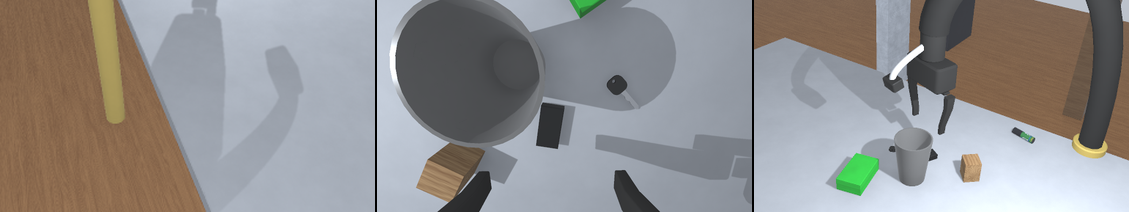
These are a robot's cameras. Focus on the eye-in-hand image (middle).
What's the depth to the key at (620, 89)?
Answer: ~22 centimetres.
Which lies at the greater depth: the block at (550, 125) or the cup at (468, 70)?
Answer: The block.
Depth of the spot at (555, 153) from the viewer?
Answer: ~24 centimetres.
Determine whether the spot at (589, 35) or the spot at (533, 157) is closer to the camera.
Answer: The spot at (589, 35).
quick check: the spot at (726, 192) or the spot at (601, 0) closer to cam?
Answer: The spot at (601, 0).
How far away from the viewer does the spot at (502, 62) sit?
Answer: ~21 centimetres.
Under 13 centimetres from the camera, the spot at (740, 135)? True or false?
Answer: False.
